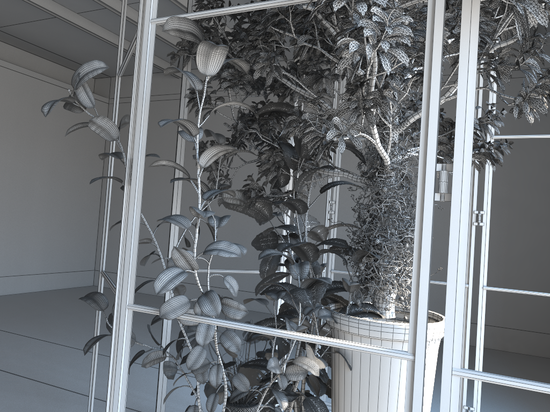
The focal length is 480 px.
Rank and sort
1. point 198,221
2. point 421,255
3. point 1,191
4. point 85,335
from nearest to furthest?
point 421,255 → point 198,221 → point 85,335 → point 1,191

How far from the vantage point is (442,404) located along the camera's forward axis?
4.33 feet

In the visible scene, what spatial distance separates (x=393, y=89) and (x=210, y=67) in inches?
27.2

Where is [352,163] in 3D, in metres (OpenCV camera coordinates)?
(1.23, -0.67, 7.55)

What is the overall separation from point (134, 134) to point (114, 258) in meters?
8.19

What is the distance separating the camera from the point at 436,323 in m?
2.14

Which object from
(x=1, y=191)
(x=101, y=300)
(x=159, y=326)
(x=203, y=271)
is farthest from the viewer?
(x=1, y=191)

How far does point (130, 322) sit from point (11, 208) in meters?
7.35

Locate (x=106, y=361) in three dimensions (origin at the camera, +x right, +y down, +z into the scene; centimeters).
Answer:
(-170, 157, 480)

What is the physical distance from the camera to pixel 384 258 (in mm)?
2205

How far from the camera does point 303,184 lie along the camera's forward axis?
2575mm

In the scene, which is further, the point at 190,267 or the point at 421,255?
the point at 190,267

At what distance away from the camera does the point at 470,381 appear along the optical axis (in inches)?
196

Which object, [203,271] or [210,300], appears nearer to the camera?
[210,300]

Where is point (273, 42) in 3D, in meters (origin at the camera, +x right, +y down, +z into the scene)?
(-0.01, -0.76, 2.22)

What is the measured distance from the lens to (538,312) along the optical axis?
6.32 m

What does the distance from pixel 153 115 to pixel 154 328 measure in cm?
459

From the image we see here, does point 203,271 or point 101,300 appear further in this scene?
point 203,271

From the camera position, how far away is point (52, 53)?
28.4 feet

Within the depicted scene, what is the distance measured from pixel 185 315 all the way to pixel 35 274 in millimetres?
7907

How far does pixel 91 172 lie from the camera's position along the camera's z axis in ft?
31.3

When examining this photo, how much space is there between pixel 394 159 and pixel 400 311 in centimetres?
76

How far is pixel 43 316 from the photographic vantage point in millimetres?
6590
